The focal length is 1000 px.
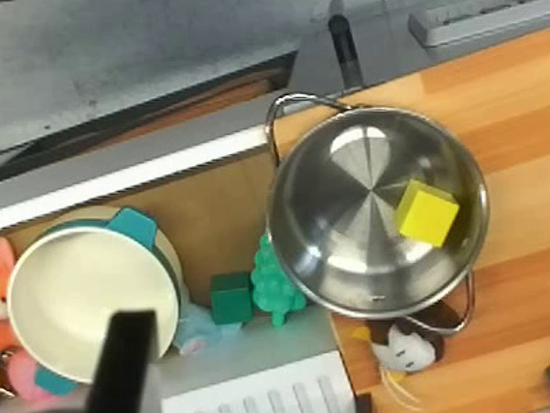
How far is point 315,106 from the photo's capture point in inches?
26.65

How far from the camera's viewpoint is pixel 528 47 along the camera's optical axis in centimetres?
64.4

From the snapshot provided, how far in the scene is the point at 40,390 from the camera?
29.92 inches

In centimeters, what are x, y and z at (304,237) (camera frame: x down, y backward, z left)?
(2.1, -65.8, -1.9)

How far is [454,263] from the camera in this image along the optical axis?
63.0 centimetres

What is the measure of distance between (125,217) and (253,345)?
0.437ft

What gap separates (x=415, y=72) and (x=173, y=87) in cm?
66.5

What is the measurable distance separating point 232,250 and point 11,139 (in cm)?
63.4

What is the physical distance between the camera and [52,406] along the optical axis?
759mm

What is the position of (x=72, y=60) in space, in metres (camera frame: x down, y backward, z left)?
(-0.185, -1.275, 0.257)

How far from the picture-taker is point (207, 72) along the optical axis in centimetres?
127.3

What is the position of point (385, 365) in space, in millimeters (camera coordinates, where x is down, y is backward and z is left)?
(110, -683, -76)

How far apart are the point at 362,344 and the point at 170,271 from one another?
0.483ft

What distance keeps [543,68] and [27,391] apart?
0.45 m

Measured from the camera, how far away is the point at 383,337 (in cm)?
68.1

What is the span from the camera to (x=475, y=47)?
668mm

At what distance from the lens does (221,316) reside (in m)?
0.77

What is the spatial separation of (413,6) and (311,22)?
12.7cm
